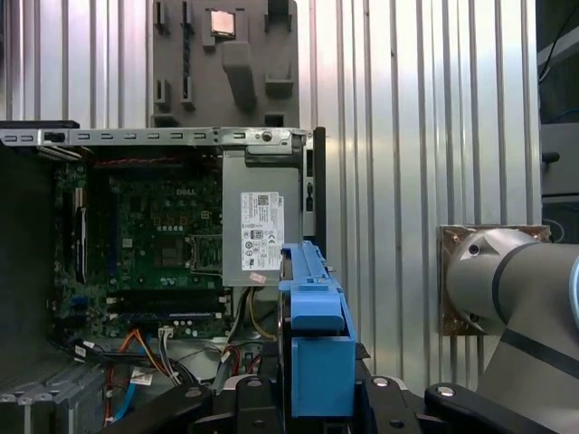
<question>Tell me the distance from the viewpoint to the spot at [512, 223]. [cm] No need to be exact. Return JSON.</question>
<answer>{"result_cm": 53}</answer>
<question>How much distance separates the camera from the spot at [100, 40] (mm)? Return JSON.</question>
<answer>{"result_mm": 516}</answer>
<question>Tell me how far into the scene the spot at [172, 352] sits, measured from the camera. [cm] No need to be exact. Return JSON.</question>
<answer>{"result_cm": 49}</answer>
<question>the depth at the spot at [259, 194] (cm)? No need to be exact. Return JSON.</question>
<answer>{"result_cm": 36}</answer>
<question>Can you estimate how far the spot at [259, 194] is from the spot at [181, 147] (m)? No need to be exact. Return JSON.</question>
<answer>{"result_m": 0.09}</answer>
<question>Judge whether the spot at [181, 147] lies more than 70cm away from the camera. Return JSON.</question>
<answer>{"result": false}</answer>
